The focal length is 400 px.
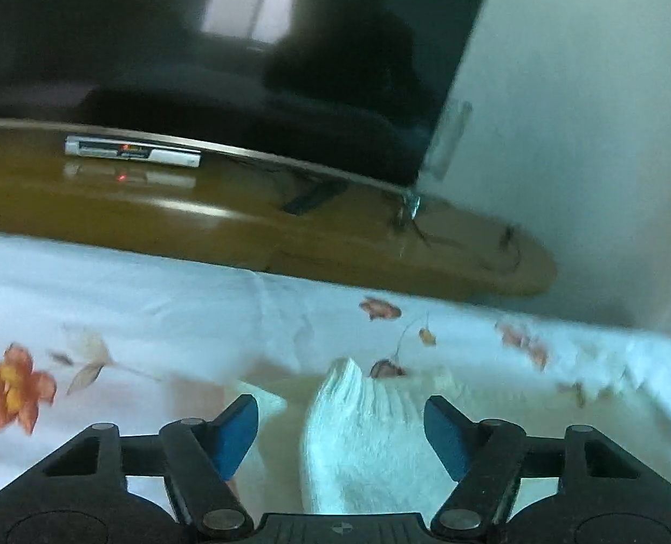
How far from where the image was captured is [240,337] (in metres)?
0.228

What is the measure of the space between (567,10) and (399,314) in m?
1.059

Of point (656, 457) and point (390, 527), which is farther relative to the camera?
point (656, 457)

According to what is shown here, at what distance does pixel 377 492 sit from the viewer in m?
0.161

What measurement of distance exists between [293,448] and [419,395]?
0.091 metres

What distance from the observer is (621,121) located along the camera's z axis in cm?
96.3

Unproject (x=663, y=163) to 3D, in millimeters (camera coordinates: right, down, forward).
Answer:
(1152, -422, 1042)

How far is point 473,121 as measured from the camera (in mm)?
932

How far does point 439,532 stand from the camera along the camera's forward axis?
0.057 m

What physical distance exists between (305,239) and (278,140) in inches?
7.70

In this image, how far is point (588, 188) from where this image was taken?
1.066m

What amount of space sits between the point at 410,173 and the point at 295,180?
8.47 inches

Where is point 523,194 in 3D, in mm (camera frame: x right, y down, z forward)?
(533, -232, 1052)

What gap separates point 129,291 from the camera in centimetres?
23.0

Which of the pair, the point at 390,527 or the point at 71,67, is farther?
the point at 71,67

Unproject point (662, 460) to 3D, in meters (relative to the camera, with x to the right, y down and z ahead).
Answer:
(0.280, 0.153, 0.229)

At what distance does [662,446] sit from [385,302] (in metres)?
0.294

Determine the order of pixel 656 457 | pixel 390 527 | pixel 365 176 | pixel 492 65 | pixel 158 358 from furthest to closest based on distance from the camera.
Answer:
1. pixel 492 65
2. pixel 365 176
3. pixel 656 457
4. pixel 158 358
5. pixel 390 527

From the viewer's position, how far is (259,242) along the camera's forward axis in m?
0.610

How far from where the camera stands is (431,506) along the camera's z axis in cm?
16.0

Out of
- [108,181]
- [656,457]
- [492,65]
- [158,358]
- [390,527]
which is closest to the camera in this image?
[390,527]

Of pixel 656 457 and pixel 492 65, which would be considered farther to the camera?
pixel 492 65

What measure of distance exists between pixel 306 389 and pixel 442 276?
0.504 m
